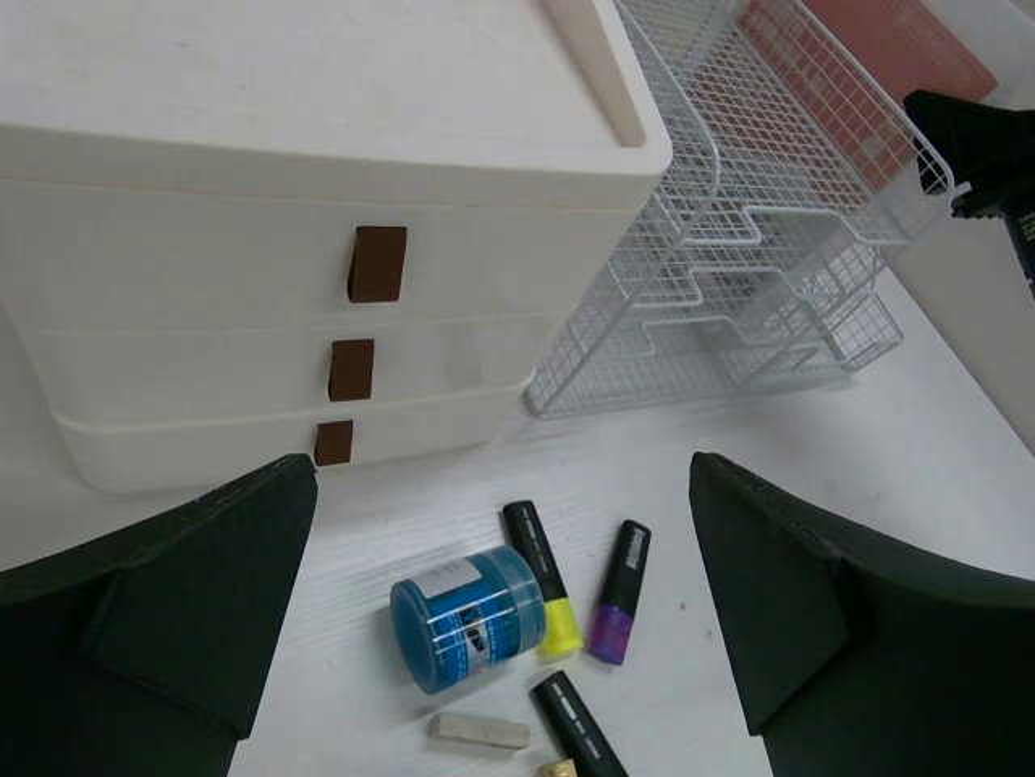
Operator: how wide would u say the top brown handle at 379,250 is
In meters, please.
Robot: 0.020
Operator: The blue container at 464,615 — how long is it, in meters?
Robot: 0.085
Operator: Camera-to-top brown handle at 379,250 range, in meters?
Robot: 0.253
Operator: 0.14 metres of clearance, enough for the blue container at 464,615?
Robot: Yes.
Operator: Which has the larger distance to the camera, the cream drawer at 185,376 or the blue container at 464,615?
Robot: blue container
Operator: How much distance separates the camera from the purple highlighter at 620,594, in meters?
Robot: 0.434
